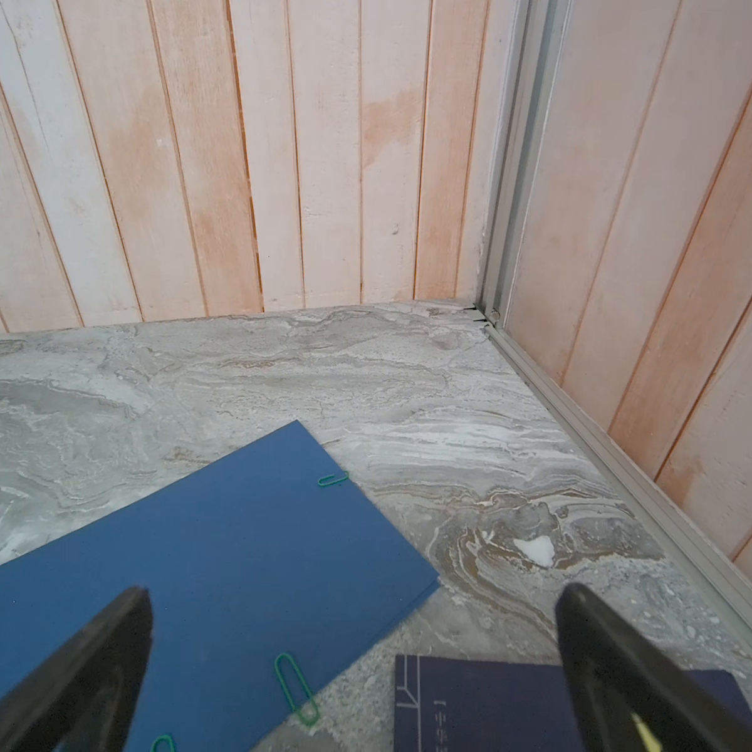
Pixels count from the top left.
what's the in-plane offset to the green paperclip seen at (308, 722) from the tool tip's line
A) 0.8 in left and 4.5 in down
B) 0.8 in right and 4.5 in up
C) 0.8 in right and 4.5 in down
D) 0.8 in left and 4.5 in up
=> A) 0.8 in left and 4.5 in down
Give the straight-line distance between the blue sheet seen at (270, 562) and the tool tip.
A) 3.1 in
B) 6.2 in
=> B) 6.2 in
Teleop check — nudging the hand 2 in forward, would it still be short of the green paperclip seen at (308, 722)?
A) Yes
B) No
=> B) No
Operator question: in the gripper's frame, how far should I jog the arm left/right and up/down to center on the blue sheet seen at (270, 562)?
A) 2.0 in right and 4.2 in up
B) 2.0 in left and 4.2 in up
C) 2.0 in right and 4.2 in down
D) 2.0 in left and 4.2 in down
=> D) 2.0 in left and 4.2 in down
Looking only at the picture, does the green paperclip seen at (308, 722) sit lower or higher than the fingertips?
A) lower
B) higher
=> A) lower
